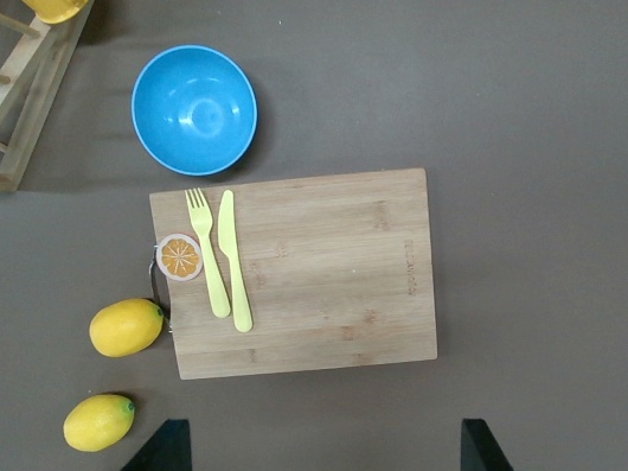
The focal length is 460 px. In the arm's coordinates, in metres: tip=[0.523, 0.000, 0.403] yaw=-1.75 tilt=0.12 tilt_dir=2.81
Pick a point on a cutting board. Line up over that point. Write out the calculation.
Cutting board: pixel (334, 247)
Spot straight below the gripper: (352, 240)
Offset right in the image ≈ -0.022 m
Offset up in the image ≈ -0.008 m
Image right, in the arm's axes = (cos(yaw), sin(yaw)) = (cos(-1.75), sin(-1.75)) = (-0.178, -0.984)
Image up, in the arm's axes = (-sin(yaw), cos(yaw)) = (0.984, -0.178)
Move = offset right × image right + offset up × image up = -0.022 × (-0.178, -0.984) + (-0.008) × (0.984, -0.178) = (-0.004, 0.023) m
Target = tip + move = (0.523, 0.000) + (-0.004, 0.023) = (0.519, 0.023) m
Distance to move = √((-0.004)² + 0.023²) = 0.023 m
Lined up already (within 0.02 m)? 0.023 ≥ 0.02, so no
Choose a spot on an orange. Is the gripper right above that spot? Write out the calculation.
Orange: pixel (179, 253)
Spot straight below the gripper: (352, 240)
Offset right in the image ≈ -0.210 m
Offset up in the image ≈ -0.011 m
Image right, in the arm's axes = (cos(yaw), sin(yaw)) = (cos(-1.75), sin(-1.75)) = (-0.178, -0.984)
Image up, in the arm's axes = (-sin(yaw), cos(yaw)) = (0.984, -0.178)
Move = offset right × image right + offset up × image up = -0.210 × (-0.178, -0.984) + (-0.011) × (0.984, -0.178) = (0.027, 0.209) m
Target = tip + move = (0.523, 0.000) + (0.027, 0.209) = (0.550, 0.209) m
Distance to move = √(0.027² + 0.209²) = 0.211 m
Lined up (within 0.02 m)? 0.211 ≥ 0.02, so no
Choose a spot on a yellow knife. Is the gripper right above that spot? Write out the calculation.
Yellow knife: pixel (226, 220)
Spot straight below the gripper: (352, 240)
Offset right in the image ≈ -0.150 m
Offset up in the image ≈ 0.029 m
Image right, in the arm's axes = (cos(yaw), sin(yaw)) = (cos(-1.75), sin(-1.75)) = (-0.178, -0.984)
Image up, in the arm's axes = (-sin(yaw), cos(yaw)) = (0.984, -0.178)
Move = offset right × image right + offset up × image up = -0.150 × (-0.178, -0.984) + 0.029 × (0.984, -0.178) = (0.055, 0.142) m
Target = tip + move = (0.523, 0.000) + (0.055, 0.142) = (0.578, 0.142) m
Distance to move = √(0.055² + 0.142²) = 0.152 m
Lined up (within 0.02 m)? 0.152 ≥ 0.02, so no
